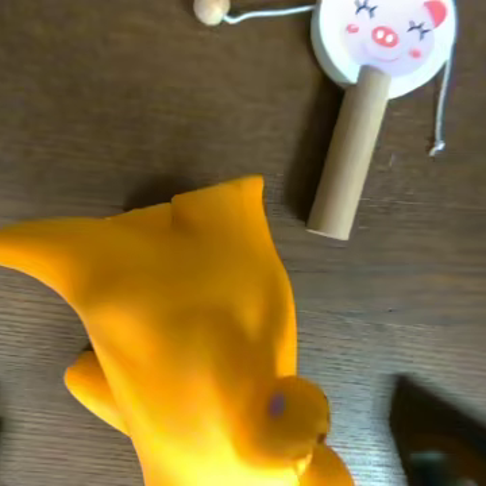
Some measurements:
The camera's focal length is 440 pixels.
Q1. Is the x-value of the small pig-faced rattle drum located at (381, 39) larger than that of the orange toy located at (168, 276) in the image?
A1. yes

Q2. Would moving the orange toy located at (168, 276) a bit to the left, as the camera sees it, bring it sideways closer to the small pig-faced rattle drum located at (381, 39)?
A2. no

